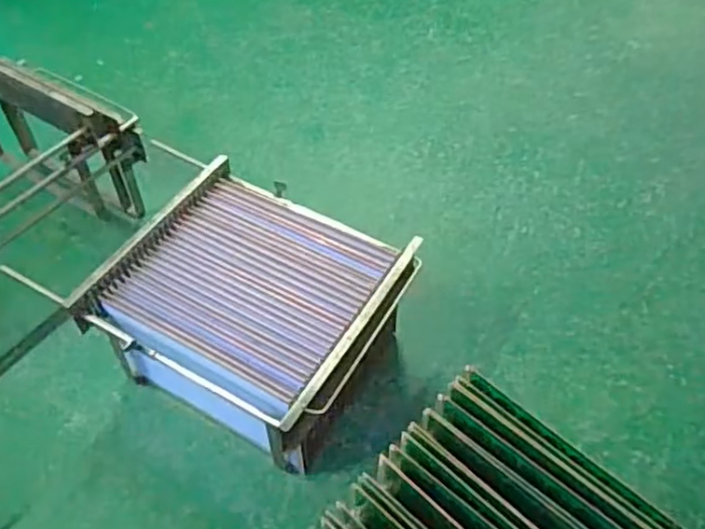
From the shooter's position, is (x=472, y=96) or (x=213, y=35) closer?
(x=472, y=96)

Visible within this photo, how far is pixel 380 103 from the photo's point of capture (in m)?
1.90

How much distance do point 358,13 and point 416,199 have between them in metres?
0.94

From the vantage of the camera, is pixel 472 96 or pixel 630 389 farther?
pixel 472 96

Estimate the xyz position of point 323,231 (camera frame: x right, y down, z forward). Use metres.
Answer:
(-0.054, -0.060, 1.258)

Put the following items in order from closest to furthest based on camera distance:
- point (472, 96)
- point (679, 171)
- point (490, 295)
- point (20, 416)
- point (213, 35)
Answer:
point (20, 416) < point (490, 295) < point (679, 171) < point (472, 96) < point (213, 35)

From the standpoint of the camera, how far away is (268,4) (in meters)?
2.33

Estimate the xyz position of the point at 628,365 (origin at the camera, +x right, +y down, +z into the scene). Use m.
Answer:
(0.540, 0.197, 1.355)

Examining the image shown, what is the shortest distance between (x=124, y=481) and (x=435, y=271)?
739mm

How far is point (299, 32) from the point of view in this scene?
2.18 meters

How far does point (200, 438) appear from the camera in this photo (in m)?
1.21

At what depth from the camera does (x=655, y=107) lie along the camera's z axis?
6.345ft

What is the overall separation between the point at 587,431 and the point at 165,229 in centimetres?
85.0

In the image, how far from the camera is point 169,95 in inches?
73.67

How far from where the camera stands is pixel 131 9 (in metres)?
2.21

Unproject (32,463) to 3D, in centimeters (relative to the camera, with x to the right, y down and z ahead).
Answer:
(-55.4, 34.4, 118.6)

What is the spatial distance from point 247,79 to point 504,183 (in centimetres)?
79.0

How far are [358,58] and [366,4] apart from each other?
37.3cm

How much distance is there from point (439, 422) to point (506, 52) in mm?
1599

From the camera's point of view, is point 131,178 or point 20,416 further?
point 131,178

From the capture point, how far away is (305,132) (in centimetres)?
180.3

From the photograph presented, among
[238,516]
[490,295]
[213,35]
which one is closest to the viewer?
[238,516]

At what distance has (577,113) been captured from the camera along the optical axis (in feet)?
6.22
